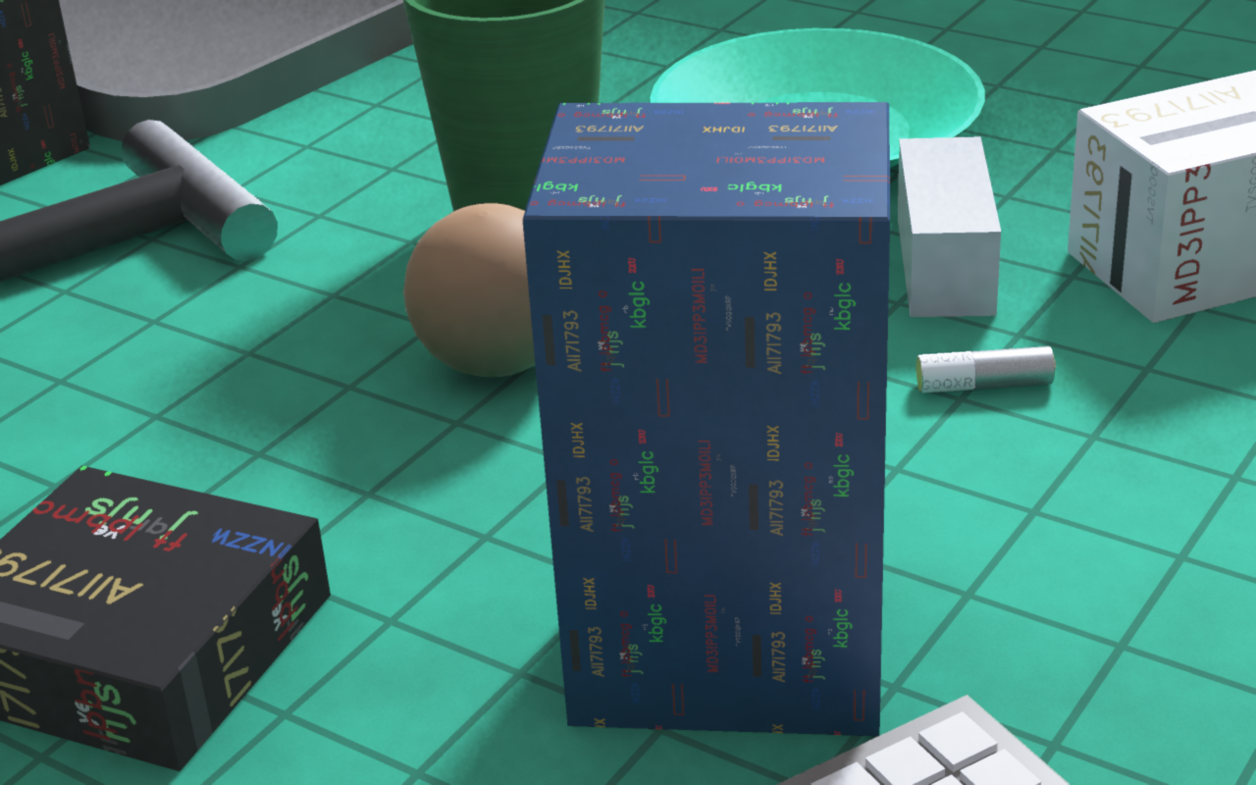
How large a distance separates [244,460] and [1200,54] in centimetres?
53.8

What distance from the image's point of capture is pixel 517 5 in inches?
34.89

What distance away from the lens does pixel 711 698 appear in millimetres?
612

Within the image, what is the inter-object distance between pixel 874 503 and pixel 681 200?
104 mm

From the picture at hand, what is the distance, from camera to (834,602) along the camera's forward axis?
588 millimetres

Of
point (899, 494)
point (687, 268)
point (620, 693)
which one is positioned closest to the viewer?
point (687, 268)

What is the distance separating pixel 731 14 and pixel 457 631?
523 millimetres

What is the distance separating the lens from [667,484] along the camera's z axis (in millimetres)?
571

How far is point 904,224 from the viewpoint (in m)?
0.85

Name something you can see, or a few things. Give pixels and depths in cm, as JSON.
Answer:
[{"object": "hammer", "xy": [142, 208], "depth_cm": 89.7}, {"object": "box", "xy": [715, 409], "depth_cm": 55.6}]

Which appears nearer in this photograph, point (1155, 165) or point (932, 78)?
point (1155, 165)

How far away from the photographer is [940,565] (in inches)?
26.89

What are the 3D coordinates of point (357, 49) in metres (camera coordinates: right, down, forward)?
(-0.139, -0.177, 1.051)

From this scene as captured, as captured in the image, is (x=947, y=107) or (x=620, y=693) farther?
(x=947, y=107)

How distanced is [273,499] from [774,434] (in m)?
0.24

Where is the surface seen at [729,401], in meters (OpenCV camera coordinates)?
(0.028, 0.003, 0.554)

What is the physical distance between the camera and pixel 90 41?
1099 mm

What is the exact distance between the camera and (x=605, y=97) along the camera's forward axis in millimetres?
1012
